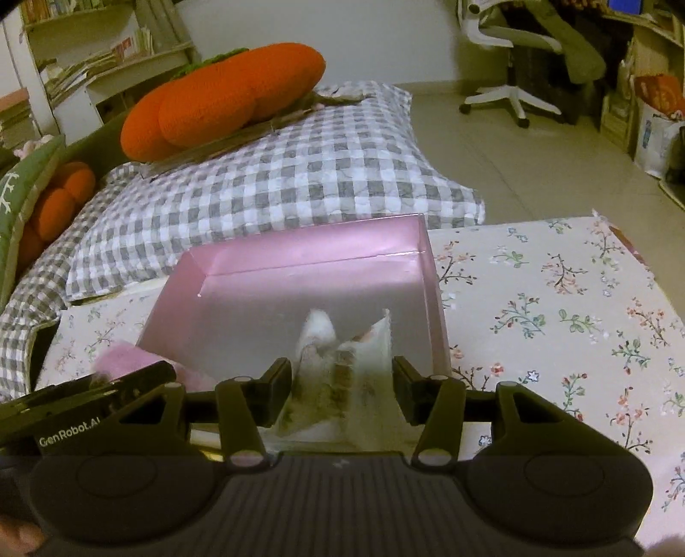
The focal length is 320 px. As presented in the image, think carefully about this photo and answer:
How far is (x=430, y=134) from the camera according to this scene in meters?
1.283

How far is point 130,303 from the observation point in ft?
1.141

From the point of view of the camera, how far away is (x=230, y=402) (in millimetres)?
79

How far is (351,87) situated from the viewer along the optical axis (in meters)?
0.512

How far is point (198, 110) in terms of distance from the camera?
34.0 cm

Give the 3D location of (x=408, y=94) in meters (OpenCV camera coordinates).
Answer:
(0.168, -0.476, 0.652)

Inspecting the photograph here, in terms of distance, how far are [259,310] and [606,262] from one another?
35.6 centimetres

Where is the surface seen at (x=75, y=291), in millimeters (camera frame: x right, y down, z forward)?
(-395, 0, 357)

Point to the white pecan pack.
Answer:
[343, 364]

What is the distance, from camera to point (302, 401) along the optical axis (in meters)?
0.122

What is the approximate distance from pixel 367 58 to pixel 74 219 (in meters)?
1.832

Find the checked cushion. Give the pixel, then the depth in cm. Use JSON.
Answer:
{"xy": [300, 180], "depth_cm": 32.5}

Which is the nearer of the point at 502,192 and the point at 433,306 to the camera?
the point at 433,306

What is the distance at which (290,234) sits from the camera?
0.301 m

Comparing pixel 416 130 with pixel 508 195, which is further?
pixel 416 130

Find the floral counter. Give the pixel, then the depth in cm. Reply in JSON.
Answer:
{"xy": [557, 300], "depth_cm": 23.0}

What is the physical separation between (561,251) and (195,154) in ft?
1.634

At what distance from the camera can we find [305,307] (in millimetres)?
286

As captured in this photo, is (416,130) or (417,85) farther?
(417,85)

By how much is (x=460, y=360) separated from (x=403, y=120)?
1.449 ft
